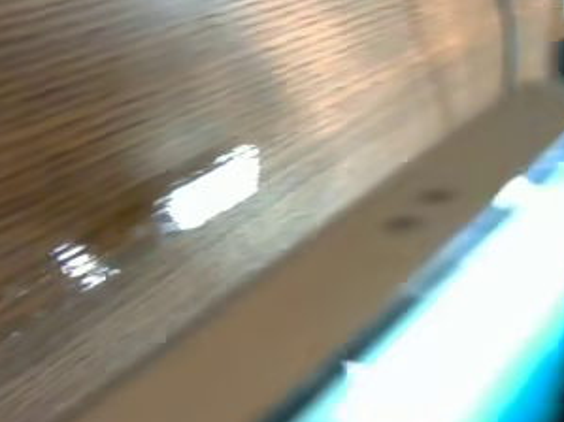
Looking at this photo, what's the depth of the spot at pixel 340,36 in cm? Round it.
around 21cm
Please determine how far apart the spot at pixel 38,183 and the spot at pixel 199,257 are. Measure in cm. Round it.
around 6cm
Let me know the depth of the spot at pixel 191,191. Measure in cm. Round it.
around 18cm
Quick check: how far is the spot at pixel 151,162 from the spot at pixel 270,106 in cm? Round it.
around 4cm
